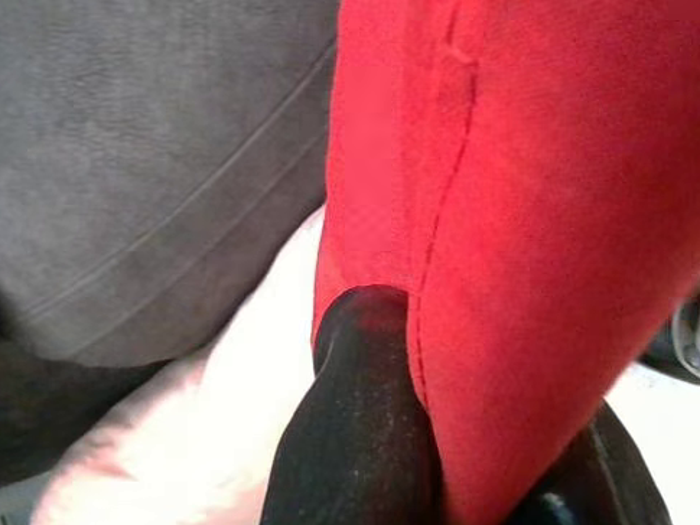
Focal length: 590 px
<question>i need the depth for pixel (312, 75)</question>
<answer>About 33.6 cm from the camera.</answer>
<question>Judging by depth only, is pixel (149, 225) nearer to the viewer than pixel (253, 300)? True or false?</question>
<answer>True</answer>
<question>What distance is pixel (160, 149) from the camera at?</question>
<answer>I'd say 33.6 cm.</answer>
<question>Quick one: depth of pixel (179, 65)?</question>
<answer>The depth is 32.2 cm.</answer>
